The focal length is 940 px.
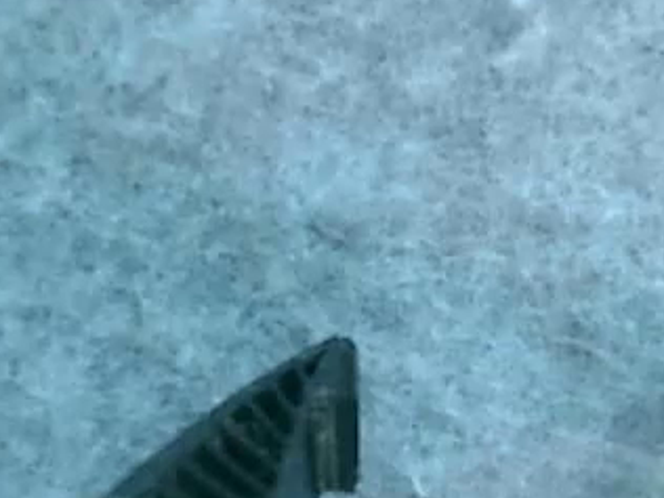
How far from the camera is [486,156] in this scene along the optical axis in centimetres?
11.9

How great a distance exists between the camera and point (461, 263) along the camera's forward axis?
4.74 inches

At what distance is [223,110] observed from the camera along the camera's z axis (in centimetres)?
11.9

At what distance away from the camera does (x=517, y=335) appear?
0.121 m

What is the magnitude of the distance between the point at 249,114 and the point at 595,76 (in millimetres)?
45

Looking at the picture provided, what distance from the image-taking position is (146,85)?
11.9 centimetres

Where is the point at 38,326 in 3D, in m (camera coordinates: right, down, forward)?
(-0.035, 0.009, 0.121)

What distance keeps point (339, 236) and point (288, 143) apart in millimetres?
13

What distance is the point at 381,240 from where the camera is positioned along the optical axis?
12.0cm

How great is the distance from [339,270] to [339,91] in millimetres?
23

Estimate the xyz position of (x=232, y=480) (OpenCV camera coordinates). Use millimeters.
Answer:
(-10, 23, 98)

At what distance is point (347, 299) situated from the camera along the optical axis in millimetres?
121

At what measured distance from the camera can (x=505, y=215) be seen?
0.120 m

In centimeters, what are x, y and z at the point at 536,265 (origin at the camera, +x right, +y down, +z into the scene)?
(2.6, 0.2, 12.0)

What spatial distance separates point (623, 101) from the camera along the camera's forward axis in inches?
4.69

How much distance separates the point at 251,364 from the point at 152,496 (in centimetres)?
2.9
